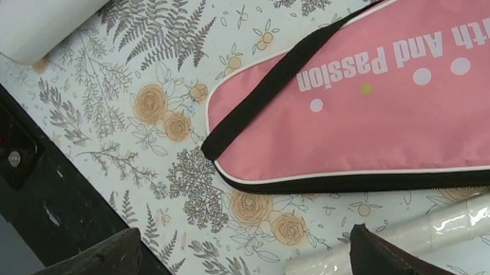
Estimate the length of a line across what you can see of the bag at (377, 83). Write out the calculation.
Actual size ≈ 13.7 cm
Edges: (375, 6), (381, 190)
Size in pixels = √((381 − 375)² + (190 − 6)²) = 184 px
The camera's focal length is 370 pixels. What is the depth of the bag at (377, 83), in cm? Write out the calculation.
Distance = focal length × actual size / size in pixels = 370 × 13.7 / 184 = 27.5 cm
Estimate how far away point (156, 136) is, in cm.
37.3
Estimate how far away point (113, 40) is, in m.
0.40
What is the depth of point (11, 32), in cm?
38.6
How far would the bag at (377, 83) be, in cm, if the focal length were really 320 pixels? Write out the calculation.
Distance = focal length × actual size / size in pixels = 320 × 13.7 / 184 = 23.8 cm
